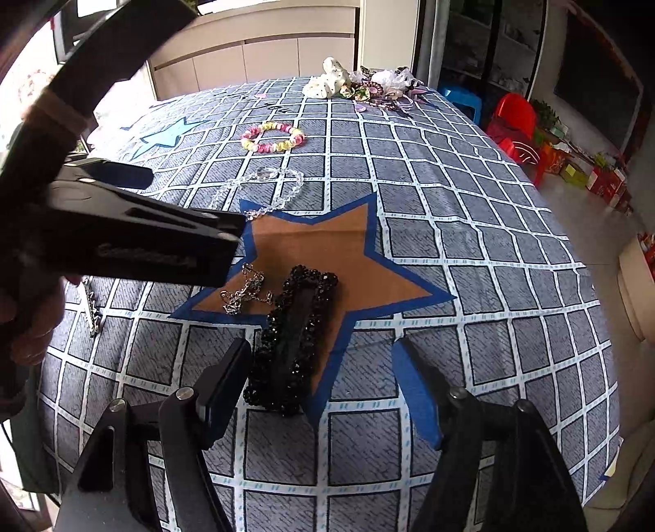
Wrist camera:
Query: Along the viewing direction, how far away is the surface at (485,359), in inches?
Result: Depth: 4.6 inches.
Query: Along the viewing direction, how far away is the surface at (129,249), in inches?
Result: Depth: 2.7 inches.
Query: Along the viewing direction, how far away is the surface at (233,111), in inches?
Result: Depth: 12.3 inches.
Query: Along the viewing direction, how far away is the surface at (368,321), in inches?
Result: Depth: 5.2 inches.
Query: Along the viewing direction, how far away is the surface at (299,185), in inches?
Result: Depth: 7.7 inches.
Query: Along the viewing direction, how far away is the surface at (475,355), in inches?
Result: Depth: 4.7 inches.
